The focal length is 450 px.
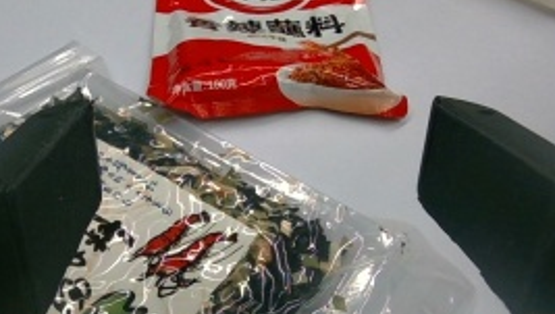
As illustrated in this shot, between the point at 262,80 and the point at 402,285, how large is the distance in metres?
0.128

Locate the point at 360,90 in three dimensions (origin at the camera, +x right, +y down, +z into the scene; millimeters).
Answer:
(46, -38, 261)

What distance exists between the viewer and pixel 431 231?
0.221 m

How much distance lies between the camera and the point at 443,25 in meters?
0.347

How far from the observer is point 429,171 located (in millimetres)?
107

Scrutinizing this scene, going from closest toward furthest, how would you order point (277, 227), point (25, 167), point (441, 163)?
1. point (25, 167)
2. point (441, 163)
3. point (277, 227)

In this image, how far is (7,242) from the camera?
6.8 centimetres

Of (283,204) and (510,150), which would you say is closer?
(510,150)

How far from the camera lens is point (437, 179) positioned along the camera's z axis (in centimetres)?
10.5

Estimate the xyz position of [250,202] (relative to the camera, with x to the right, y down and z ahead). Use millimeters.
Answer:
(-13, 21, 210)

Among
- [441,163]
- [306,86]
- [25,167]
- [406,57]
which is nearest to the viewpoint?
[25,167]

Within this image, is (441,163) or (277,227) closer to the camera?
(441,163)

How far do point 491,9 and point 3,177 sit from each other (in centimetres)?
38.5

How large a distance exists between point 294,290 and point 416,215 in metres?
0.079

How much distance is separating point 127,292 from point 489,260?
5.11 inches

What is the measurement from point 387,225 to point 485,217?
0.434 ft

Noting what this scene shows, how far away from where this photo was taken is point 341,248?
0.658 feet

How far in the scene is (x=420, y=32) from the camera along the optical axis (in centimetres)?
33.9

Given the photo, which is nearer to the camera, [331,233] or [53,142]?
[53,142]

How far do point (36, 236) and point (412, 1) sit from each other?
1.173 ft

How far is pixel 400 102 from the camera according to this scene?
0.267 m

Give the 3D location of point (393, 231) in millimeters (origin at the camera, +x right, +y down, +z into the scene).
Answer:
(54, 35, 219)

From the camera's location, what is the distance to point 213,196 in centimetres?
20.9
